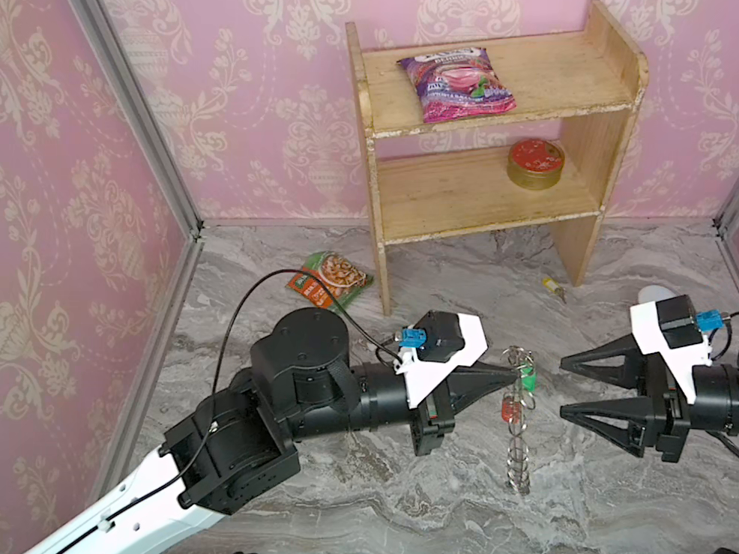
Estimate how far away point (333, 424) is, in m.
0.462
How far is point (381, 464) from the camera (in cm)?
88.8
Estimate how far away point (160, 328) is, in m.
1.117
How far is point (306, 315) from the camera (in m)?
0.425
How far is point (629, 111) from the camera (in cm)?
81.0
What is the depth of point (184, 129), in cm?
109.4
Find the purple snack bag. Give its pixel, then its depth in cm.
(461, 83), 77.2 cm
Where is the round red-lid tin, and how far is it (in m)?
(536, 165), 0.980 m
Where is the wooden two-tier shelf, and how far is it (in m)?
(537, 133), 1.089 m
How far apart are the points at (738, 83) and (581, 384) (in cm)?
61.4
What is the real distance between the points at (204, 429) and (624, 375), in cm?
37.8
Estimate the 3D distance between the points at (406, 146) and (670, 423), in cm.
81.7
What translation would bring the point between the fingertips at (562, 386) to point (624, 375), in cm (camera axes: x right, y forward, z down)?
6.4, 1.6, -0.7
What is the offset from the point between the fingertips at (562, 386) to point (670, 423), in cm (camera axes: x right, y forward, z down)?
7.0, -7.2, 1.6
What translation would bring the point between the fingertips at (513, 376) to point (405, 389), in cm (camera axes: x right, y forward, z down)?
-9.8, -5.2, 0.1
